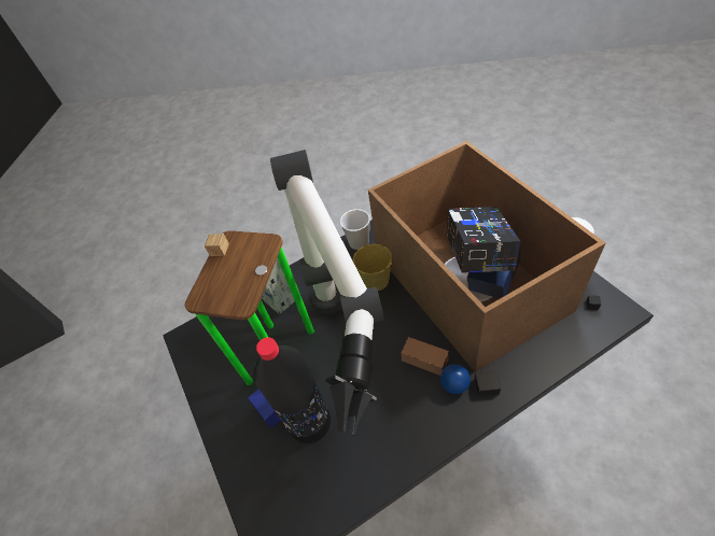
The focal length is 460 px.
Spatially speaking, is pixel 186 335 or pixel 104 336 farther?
pixel 104 336

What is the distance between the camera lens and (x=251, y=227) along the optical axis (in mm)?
2412

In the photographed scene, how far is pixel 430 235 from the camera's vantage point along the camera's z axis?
117.9cm

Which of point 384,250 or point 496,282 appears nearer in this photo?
point 496,282

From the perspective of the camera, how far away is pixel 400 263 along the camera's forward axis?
1.04m

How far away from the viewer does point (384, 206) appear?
3.136ft

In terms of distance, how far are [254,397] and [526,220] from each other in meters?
0.67

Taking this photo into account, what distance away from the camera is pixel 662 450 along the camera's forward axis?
1.53m

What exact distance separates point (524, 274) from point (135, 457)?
5.123 ft

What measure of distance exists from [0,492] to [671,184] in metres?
3.14

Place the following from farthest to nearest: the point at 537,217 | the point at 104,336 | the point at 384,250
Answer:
the point at 104,336 > the point at 384,250 > the point at 537,217

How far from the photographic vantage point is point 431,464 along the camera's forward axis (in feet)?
2.76

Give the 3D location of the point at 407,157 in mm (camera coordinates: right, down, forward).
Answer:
(279, -622, 2599)

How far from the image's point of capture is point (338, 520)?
80.2 cm

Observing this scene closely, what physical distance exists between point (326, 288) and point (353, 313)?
0.718 feet

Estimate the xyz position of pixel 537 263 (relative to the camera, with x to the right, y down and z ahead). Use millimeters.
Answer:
(390, -11, 1022)

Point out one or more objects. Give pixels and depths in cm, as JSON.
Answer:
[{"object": "box", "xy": [481, 240], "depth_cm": 88.6}, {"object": "ball", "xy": [454, 379], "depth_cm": 88.1}, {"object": "block", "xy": [264, 408], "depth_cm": 89.4}]

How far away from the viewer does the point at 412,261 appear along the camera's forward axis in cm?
95.5
